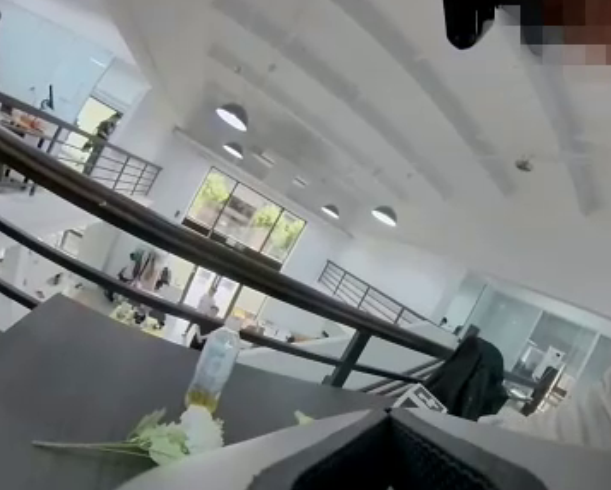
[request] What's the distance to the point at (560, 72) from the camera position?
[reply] 144.3 centimetres
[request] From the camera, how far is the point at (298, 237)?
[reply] 775.5 centimetres
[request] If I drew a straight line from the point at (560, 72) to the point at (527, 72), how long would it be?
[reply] 33.5 centimetres
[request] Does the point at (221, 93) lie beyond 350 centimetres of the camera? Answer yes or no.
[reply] yes
